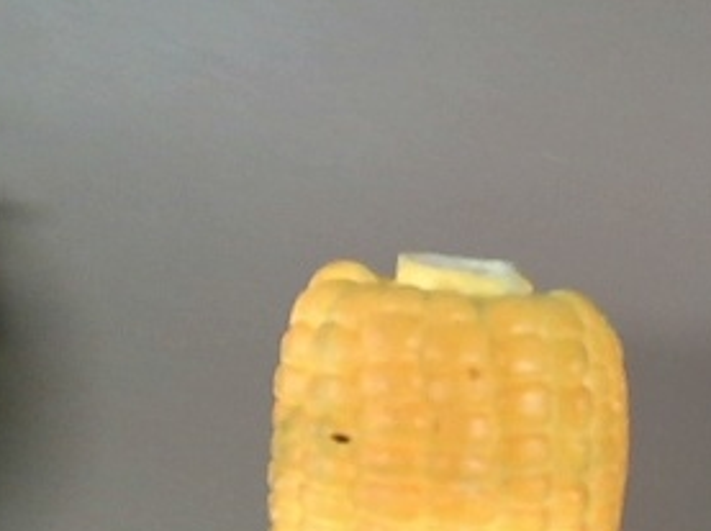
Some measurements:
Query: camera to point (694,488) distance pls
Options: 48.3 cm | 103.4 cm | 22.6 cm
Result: 48.3 cm
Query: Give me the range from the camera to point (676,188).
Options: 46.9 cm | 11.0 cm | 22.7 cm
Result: 46.9 cm
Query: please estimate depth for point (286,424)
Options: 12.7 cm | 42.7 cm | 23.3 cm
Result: 12.7 cm
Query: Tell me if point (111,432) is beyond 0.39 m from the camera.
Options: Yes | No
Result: Yes
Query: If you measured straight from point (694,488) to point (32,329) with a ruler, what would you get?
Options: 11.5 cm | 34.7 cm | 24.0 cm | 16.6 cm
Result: 34.7 cm
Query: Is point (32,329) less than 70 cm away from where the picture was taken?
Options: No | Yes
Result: Yes
